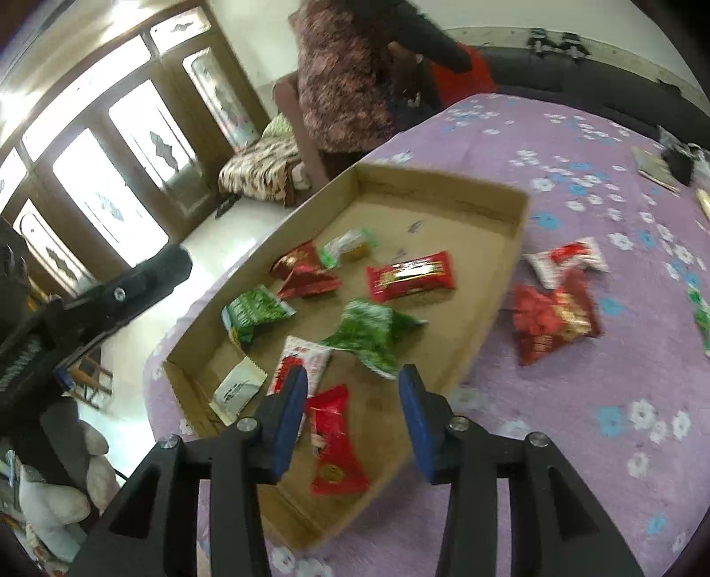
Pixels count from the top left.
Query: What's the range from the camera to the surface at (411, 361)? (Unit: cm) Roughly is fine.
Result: It's roughly 17 cm from the lens.
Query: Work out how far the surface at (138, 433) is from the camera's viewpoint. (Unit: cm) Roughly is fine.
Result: About 119 cm from the camera.
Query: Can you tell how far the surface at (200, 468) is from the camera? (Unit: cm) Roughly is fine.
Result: The depth is 6 cm.
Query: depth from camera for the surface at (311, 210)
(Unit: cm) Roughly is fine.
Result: About 28 cm from the camera.
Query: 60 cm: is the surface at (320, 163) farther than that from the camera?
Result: yes
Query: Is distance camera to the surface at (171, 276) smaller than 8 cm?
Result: no
